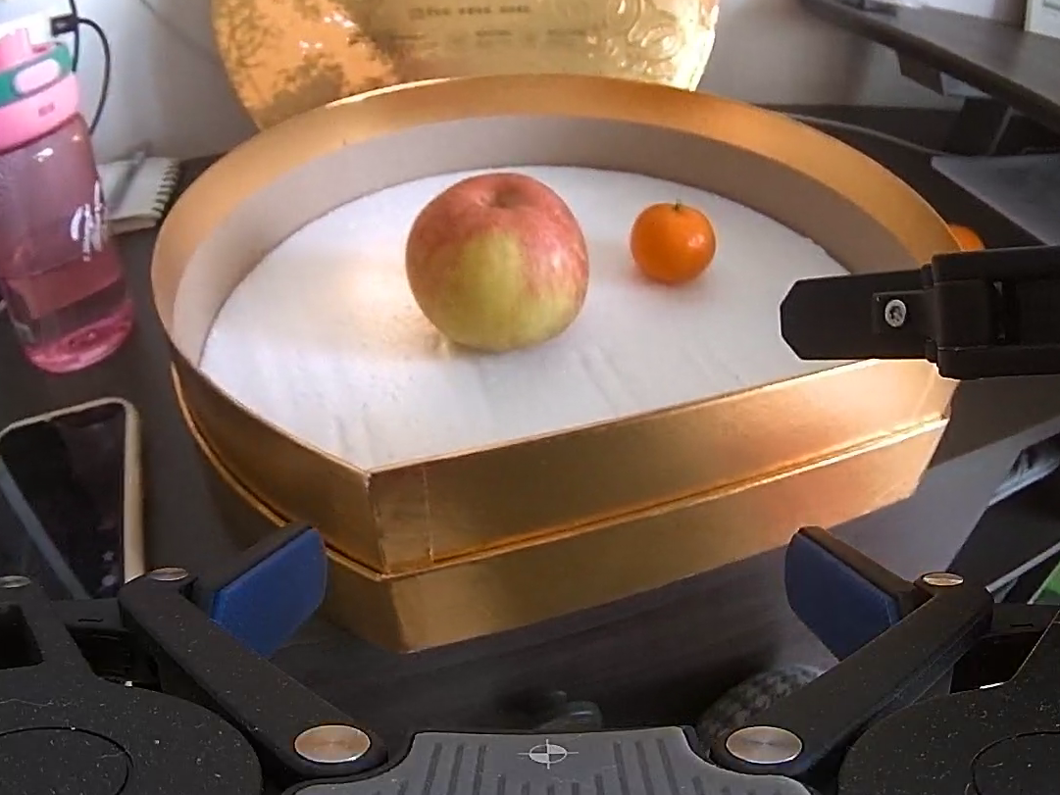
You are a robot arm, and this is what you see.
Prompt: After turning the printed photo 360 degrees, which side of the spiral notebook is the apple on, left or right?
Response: right

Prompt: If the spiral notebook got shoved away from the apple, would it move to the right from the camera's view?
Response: no

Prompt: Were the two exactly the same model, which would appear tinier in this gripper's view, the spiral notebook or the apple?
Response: the spiral notebook

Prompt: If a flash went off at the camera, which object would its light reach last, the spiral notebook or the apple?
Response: the spiral notebook

